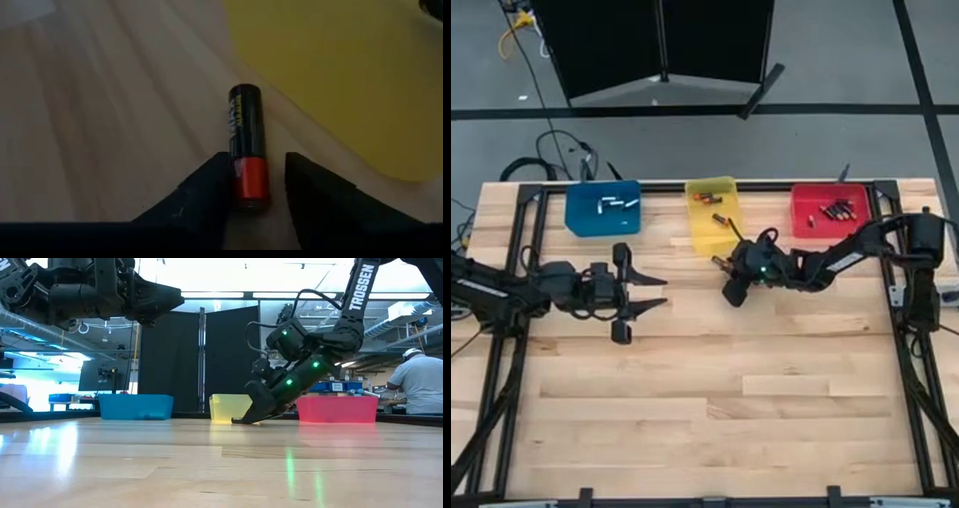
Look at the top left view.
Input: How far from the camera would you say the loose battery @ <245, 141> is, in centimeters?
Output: approximately 10.1 cm
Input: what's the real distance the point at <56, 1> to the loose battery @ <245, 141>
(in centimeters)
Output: approximately 15.6 cm
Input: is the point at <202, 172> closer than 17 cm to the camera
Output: yes
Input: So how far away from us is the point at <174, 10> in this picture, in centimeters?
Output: approximately 16.2 cm
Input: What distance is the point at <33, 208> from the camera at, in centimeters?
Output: approximately 10.6 cm
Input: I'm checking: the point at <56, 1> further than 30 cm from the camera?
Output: no
